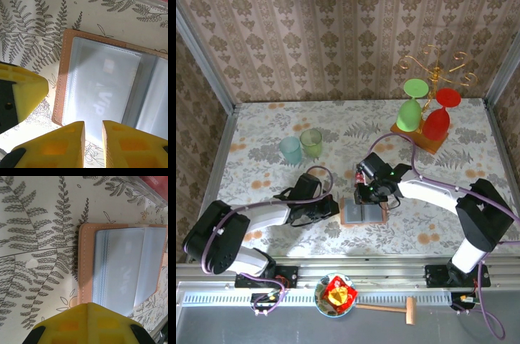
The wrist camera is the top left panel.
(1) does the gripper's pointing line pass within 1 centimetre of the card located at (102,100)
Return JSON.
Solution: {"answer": false}
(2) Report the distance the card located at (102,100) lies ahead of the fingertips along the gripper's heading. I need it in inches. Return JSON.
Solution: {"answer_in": 2.0}
